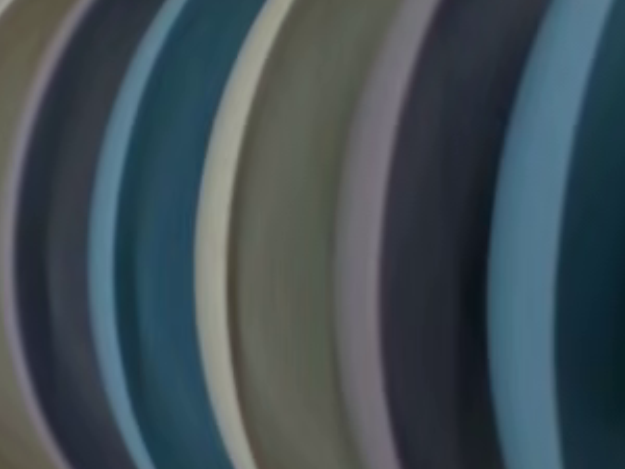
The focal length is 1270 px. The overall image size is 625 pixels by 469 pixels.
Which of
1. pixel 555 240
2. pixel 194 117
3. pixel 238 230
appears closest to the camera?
pixel 555 240

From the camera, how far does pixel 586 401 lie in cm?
22.4

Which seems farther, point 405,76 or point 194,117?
point 194,117

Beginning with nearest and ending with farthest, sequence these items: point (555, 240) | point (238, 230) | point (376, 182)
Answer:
point (555, 240), point (376, 182), point (238, 230)

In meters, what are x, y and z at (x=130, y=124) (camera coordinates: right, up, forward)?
(-0.042, 0.026, 0.296)

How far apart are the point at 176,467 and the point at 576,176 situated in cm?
13.4

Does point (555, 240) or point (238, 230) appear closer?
point (555, 240)

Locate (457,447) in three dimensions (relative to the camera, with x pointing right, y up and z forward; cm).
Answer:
(2.9, -4.2, 25.5)

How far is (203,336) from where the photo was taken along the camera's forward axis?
0.276 meters

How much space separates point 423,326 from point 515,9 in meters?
0.068

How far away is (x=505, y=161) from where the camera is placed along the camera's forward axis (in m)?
0.230

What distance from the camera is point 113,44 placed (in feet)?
1.067

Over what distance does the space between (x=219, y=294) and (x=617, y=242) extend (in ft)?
0.281

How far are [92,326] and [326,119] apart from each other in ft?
0.258

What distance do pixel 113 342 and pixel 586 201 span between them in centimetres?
12.0

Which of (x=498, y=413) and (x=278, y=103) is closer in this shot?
(x=498, y=413)

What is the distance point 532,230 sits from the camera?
0.218 metres

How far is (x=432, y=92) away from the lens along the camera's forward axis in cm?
24.6

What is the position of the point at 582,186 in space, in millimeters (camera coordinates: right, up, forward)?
(46, 8, 219)

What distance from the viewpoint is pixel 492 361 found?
0.232m

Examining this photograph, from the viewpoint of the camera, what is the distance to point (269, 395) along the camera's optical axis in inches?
11.18

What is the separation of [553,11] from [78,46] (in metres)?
0.138

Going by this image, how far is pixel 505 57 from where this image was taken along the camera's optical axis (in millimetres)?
258
